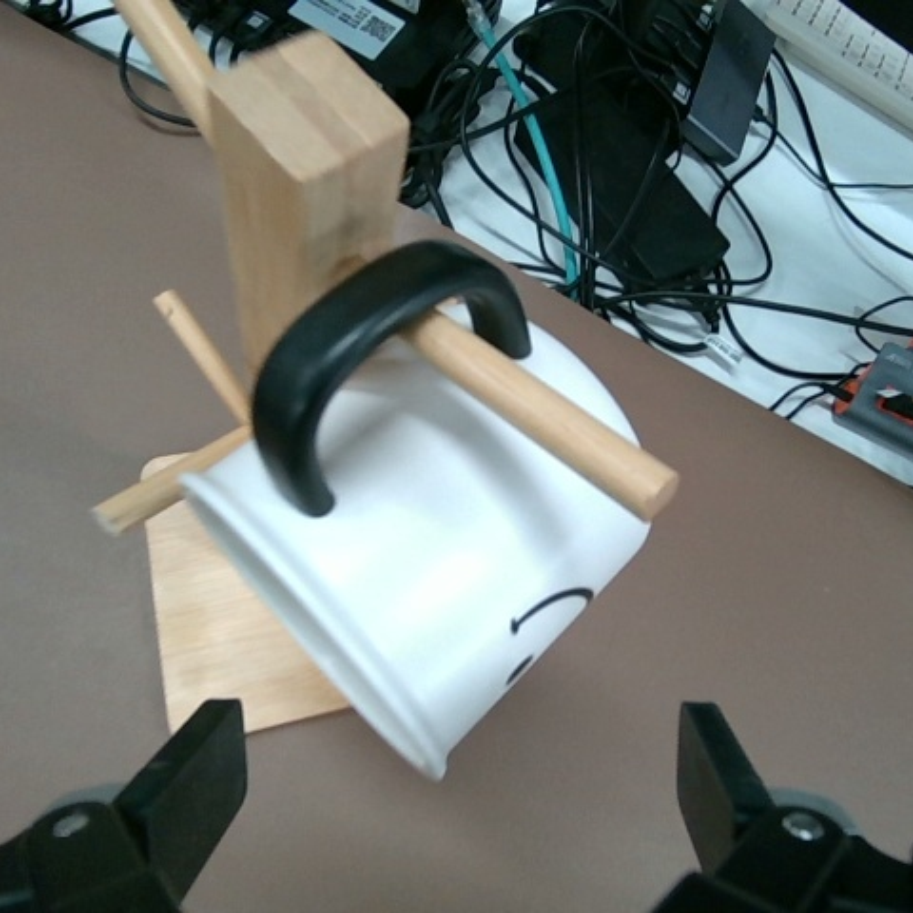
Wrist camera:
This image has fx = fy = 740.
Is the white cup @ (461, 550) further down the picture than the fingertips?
No
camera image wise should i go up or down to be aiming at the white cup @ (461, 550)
Up
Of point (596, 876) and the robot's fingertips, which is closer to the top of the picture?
The robot's fingertips
